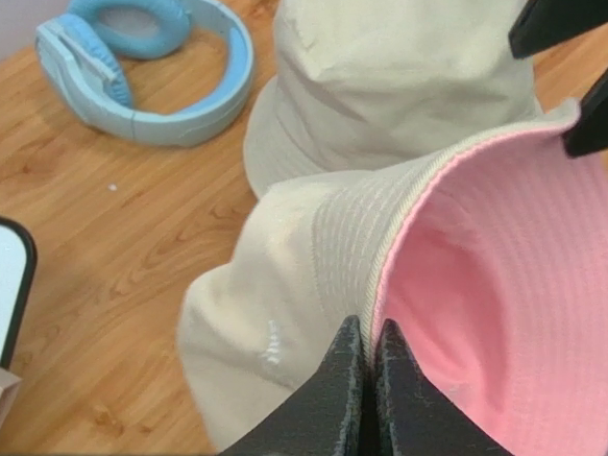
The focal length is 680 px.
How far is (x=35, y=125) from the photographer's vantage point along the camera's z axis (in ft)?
2.39

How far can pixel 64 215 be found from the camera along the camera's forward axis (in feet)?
2.17

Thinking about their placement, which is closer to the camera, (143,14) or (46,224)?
(46,224)

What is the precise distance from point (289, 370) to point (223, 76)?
1.759ft

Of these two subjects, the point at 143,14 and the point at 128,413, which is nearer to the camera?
the point at 128,413

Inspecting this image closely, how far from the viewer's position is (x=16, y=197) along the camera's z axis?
26.70 inches

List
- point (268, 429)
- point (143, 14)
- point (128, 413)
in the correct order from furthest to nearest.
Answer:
point (143, 14) > point (128, 413) > point (268, 429)

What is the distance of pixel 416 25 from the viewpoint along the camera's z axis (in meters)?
0.40

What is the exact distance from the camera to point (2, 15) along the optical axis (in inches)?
29.82

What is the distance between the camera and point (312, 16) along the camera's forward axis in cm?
42.8

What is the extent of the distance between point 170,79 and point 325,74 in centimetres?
37.9

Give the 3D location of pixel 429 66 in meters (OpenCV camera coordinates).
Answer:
(0.074, -0.095, 0.394)

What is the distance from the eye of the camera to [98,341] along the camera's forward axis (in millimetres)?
585

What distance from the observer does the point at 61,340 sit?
589mm

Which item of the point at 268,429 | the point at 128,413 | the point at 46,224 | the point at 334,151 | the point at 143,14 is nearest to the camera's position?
the point at 268,429

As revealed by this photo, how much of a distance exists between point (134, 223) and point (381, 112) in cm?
32.5

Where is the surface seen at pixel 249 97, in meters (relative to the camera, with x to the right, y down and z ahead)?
(-0.055, -0.136, 0.724)

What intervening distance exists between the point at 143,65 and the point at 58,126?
114 mm

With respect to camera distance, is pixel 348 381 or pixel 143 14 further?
pixel 143 14

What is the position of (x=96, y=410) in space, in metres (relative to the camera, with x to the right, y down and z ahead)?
(-0.163, 0.145, 0.552)

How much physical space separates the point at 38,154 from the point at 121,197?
108mm

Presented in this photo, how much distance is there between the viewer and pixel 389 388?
0.330 feet

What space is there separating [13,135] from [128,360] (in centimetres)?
29.5
